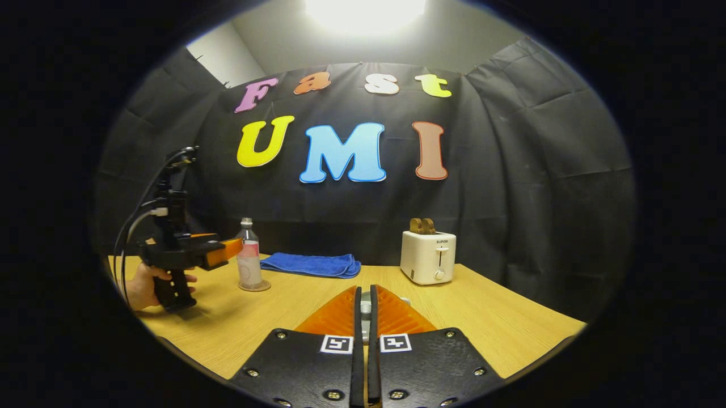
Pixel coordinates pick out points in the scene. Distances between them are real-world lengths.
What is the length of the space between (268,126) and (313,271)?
0.795 metres

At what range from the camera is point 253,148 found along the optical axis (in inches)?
27.62

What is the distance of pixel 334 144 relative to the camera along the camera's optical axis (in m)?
0.707

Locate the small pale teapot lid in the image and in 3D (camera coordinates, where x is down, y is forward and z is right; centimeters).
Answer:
[366, 308], at (7.4, 10.1, 0.2)

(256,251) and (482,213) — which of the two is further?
(482,213)

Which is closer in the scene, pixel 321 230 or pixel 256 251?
pixel 256 251

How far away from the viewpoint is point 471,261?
24.52 inches

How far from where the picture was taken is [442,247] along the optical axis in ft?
1.419

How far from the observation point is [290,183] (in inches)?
27.50

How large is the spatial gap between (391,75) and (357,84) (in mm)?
227

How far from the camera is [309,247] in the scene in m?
0.692

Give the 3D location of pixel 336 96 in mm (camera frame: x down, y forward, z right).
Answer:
(-666, 754, -139)

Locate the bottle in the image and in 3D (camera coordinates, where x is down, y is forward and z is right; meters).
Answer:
[248,258], at (0.124, 0.328, -0.254)

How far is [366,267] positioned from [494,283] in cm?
45.8

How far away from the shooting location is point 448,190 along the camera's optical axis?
687 millimetres

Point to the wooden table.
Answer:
[499,317]

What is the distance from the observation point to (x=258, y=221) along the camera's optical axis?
2.274ft

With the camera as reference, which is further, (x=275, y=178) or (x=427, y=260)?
(x=275, y=178)

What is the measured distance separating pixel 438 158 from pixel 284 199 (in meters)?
0.678

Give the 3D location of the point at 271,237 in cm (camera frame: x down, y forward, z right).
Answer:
(14.0, 69.7, -39.1)
